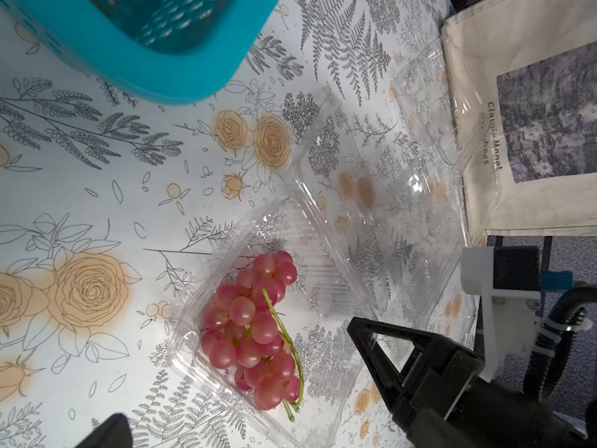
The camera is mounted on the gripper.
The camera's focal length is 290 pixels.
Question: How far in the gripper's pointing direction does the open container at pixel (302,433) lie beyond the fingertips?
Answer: 13.1 cm.

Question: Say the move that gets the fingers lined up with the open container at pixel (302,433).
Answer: Right 3.5 cm; down 19.8 cm.

